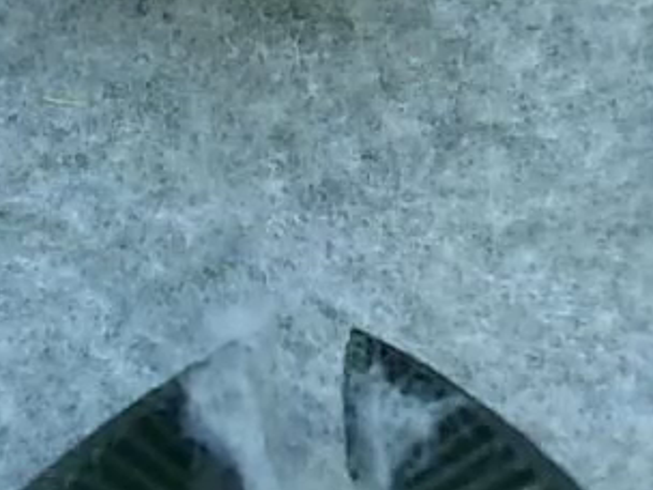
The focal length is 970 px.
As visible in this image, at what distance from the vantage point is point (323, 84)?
0.451 feet

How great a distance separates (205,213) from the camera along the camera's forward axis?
0.138 meters

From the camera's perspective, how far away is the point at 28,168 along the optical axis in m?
0.140

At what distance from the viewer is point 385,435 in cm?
11.3

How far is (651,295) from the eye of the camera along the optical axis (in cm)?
13.3

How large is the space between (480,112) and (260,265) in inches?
1.48

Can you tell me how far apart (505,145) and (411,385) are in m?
0.039

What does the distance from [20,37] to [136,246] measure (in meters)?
0.036

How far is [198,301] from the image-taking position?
0.137 m

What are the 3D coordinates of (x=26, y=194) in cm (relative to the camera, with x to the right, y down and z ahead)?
(-4.4, -0.7, 14.0)

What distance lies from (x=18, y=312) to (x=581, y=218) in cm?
8.1

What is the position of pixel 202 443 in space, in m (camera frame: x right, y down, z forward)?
(-0.015, 0.024, 0.116)

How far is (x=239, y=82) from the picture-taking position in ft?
0.455

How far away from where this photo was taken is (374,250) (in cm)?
13.6

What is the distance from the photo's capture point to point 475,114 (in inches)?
5.35

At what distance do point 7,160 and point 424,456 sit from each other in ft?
0.245

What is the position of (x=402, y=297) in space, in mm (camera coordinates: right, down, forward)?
(11, 7, 135)
